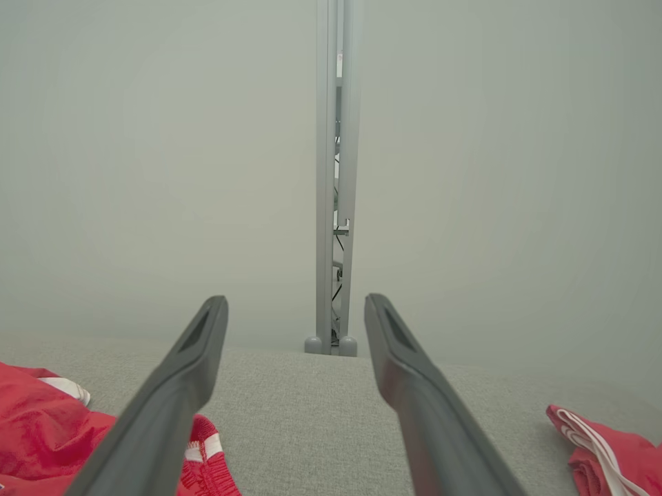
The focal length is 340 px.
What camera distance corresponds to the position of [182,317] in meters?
0.74

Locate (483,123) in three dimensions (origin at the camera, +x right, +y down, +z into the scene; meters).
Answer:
(0.268, -0.221, 0.636)

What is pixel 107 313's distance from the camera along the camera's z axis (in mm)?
746

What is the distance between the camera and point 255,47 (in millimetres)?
611

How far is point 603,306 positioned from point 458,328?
0.895 ft

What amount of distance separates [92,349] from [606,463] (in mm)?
551

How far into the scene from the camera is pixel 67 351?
42.1 cm

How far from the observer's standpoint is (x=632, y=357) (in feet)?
2.40

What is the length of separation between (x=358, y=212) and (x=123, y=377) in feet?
1.60

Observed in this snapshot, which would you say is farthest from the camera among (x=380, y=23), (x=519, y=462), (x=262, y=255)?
(x=262, y=255)

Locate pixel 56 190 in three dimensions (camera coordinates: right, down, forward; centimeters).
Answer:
(-60.0, -12.7, 67.4)

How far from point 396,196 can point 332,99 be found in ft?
0.72

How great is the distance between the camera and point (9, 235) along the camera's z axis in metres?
0.70

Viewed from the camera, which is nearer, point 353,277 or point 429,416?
point 429,416

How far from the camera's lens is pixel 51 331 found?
0.76 m

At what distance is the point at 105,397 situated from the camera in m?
0.33

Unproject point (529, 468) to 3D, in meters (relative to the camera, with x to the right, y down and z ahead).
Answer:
(0.159, 0.177, 0.286)

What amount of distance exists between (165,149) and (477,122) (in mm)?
593

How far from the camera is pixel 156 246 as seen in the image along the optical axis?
0.70 m

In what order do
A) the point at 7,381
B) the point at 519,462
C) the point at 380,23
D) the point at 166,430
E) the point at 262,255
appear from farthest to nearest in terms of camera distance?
the point at 262,255 > the point at 380,23 > the point at 519,462 > the point at 7,381 > the point at 166,430

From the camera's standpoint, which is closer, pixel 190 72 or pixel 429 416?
pixel 429 416

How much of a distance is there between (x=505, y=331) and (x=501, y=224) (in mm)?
225

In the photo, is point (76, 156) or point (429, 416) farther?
point (76, 156)
